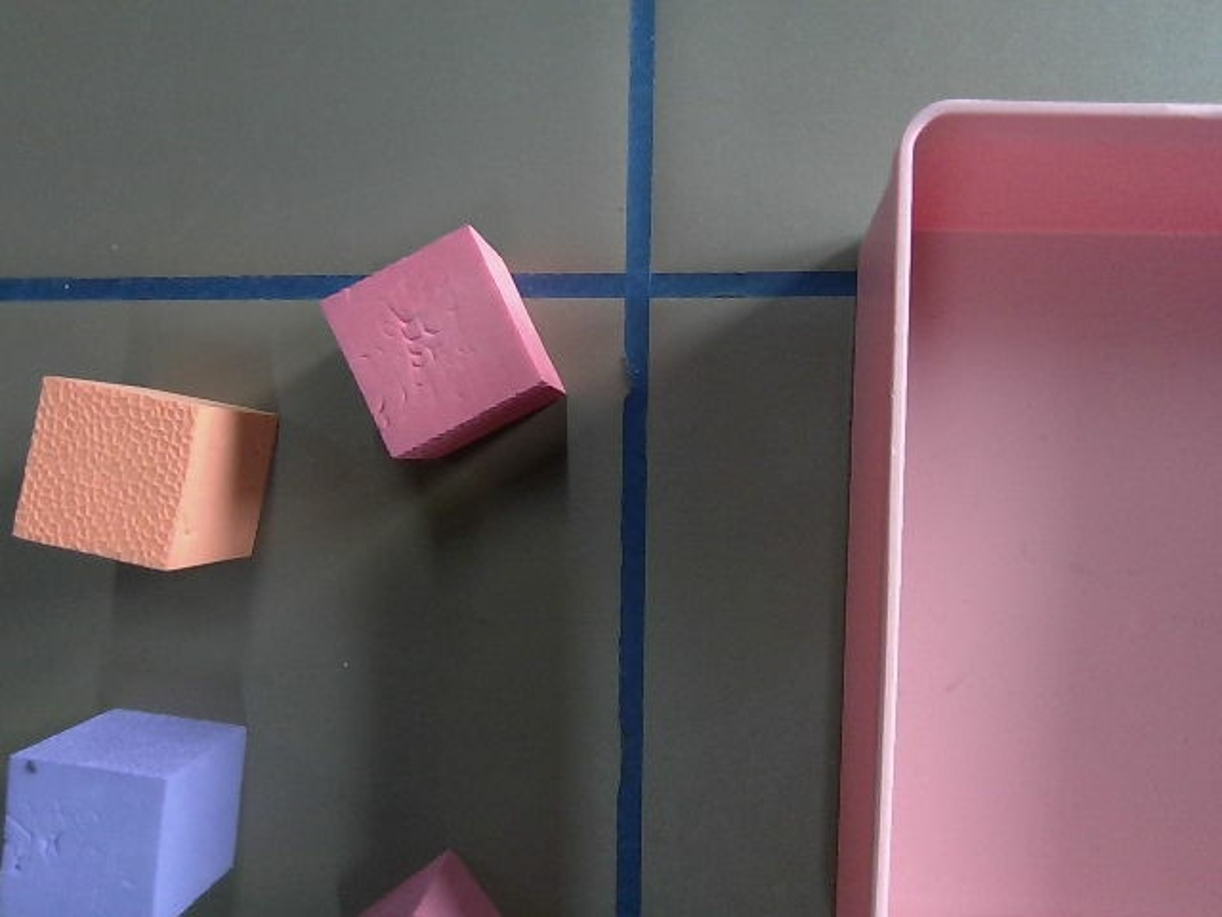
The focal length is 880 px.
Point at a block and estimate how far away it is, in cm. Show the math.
Pixel: (142, 476)
Endpoints: (128, 563), (163, 392)
Size in pixels = sqrt((163 - 128)^2 + (563 - 392)^2) = 175 px
True size ≈ 6.1 cm
Distance = focal length * true size / size in pixels = 880 * 6.1 / 175 = 30.7 cm
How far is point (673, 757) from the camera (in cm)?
35.6
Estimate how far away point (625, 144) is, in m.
0.359
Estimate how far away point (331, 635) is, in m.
0.368
